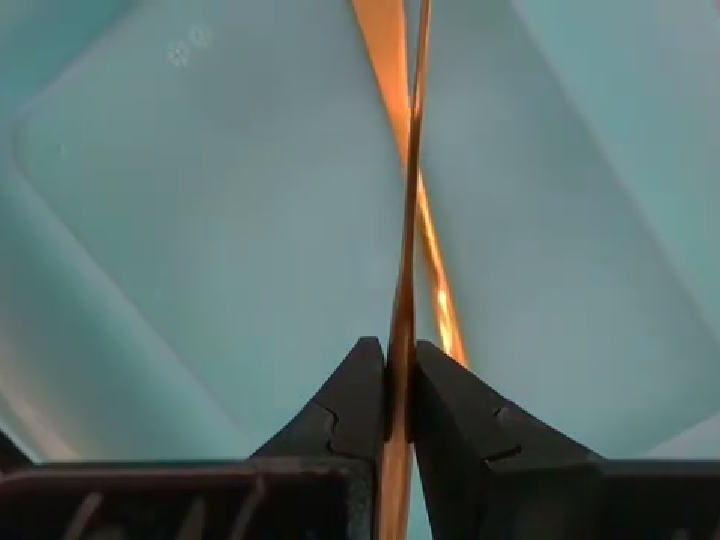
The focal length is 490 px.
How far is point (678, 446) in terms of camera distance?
0.190m

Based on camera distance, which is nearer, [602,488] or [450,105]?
[602,488]

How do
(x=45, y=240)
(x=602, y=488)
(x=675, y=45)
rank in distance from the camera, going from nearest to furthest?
(x=602, y=488) → (x=675, y=45) → (x=45, y=240)

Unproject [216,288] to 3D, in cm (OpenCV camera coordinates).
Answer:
(-5.6, 0.7, 18.9)

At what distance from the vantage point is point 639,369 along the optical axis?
0.603 feet

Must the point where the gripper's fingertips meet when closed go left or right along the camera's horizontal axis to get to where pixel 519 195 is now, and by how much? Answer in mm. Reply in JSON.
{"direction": "right", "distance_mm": 48}

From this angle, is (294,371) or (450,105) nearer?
(450,105)

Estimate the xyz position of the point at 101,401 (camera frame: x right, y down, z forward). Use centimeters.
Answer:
(-10.2, 5.2, 18.8)

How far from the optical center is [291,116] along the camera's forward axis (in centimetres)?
17.0

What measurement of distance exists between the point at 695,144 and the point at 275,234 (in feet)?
0.486

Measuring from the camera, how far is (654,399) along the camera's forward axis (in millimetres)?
186

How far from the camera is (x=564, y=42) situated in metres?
0.160

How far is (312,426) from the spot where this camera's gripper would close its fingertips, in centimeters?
4.6

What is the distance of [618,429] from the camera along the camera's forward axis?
190mm

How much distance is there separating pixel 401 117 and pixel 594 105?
0.212ft

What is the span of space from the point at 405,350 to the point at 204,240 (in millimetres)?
113

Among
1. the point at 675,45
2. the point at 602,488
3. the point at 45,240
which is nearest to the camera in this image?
the point at 602,488

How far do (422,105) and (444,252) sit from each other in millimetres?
52

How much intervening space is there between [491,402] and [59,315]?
0.173 metres

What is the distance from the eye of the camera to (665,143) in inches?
6.47

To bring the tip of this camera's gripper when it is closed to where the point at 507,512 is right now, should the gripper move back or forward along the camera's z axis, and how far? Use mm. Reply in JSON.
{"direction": "back", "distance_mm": 58}

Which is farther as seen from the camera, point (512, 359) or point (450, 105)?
point (512, 359)

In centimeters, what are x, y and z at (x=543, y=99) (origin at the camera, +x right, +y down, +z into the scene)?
(6.1, -5.7, 16.4)

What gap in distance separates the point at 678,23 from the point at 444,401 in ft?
0.512

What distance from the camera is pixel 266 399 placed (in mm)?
199

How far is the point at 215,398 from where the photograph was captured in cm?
20.0

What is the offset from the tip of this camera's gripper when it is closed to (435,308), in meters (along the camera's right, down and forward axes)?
(0.020, -0.006, 0.072)
